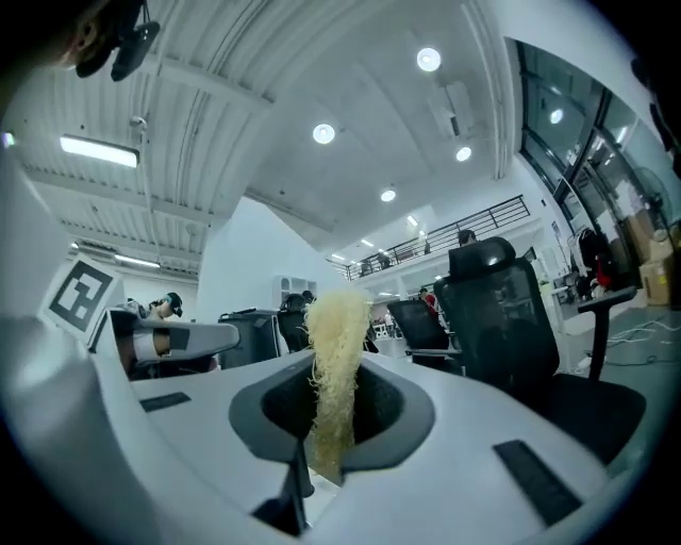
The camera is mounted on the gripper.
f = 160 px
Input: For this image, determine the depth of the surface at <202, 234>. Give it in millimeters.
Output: Depth: 2547 mm.
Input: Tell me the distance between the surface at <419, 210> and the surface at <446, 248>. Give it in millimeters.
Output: It's about 2176 mm.
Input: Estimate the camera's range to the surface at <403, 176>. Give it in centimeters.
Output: Its depth is about 545.5 cm.
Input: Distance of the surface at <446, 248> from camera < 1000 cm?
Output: yes
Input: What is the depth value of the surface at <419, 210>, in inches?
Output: The surface at <419, 210> sits about 242.6 in away.
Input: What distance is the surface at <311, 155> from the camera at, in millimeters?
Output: 4557 mm.
